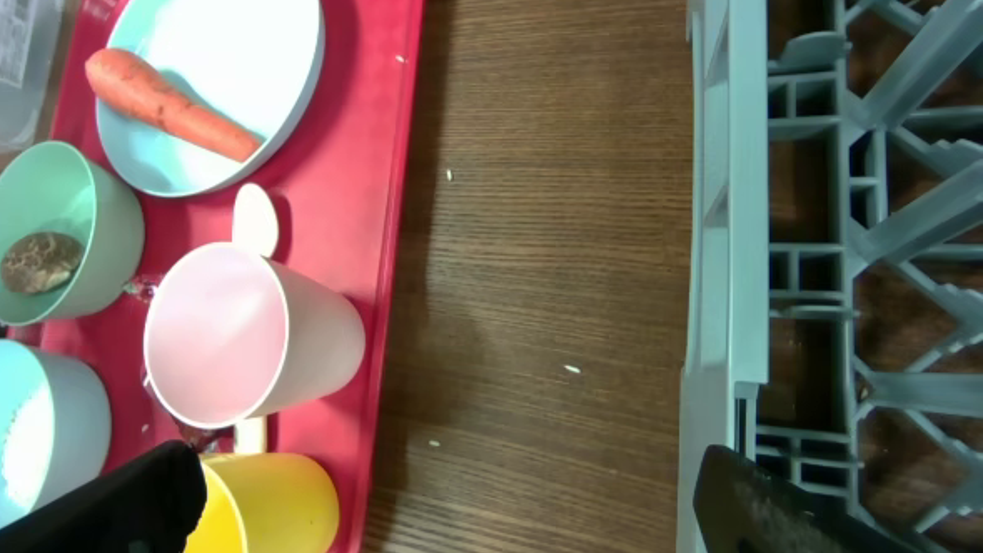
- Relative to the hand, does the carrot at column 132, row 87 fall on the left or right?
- Left
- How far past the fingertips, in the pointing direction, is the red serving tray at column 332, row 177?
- ~23.7 cm
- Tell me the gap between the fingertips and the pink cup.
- ~21.0 cm
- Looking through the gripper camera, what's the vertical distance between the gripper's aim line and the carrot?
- 3.5 cm up
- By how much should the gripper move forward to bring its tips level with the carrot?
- ~28.6 cm
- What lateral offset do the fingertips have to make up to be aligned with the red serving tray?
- 6.6 cm left
